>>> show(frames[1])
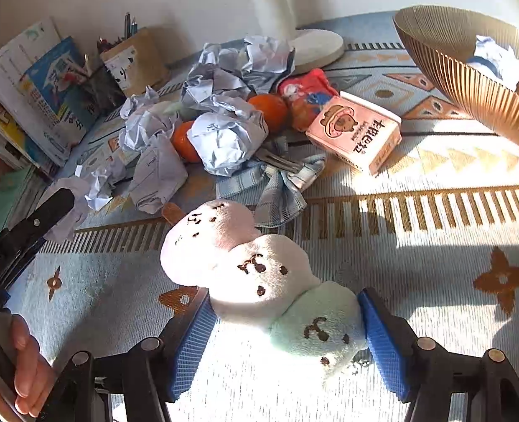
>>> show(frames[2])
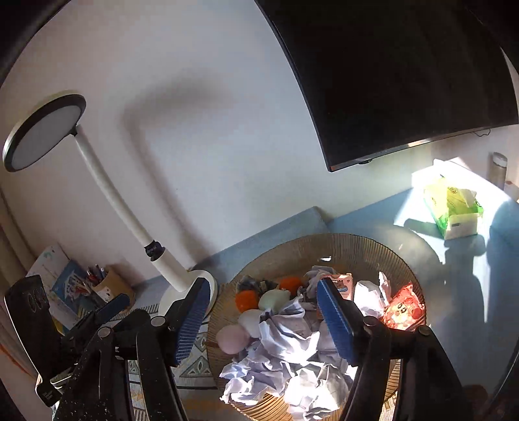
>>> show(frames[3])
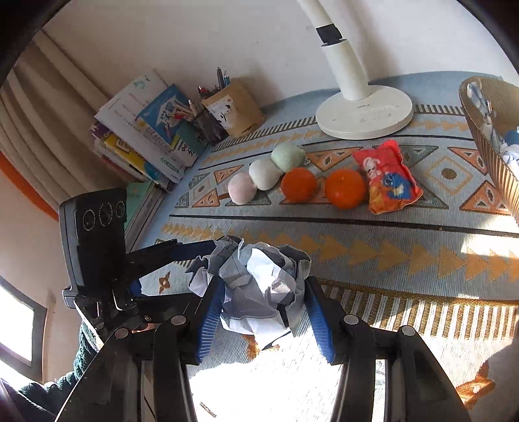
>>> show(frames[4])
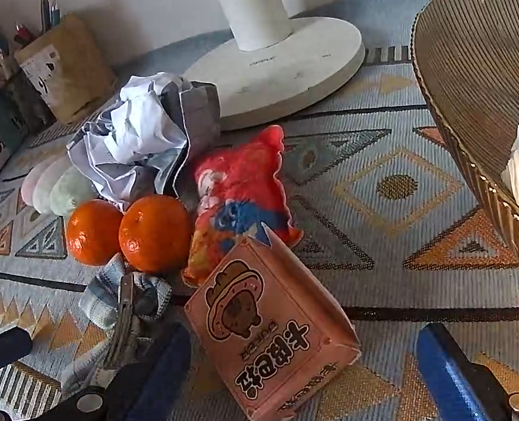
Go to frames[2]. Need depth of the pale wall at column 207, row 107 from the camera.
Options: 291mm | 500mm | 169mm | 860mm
291mm

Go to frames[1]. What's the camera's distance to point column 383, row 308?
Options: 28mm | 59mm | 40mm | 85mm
85mm

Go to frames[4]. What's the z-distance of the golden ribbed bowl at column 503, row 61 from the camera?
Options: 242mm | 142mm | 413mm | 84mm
142mm

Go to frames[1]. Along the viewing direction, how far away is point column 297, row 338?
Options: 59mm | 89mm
89mm

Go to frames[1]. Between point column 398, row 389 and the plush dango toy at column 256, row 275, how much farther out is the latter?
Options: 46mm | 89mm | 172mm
46mm

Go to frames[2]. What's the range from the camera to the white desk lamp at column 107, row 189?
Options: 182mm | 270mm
270mm

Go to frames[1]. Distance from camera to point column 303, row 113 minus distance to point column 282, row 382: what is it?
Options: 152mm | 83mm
83mm

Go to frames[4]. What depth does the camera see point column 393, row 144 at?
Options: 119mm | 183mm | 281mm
183mm

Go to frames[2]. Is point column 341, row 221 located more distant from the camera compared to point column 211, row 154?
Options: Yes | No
Yes

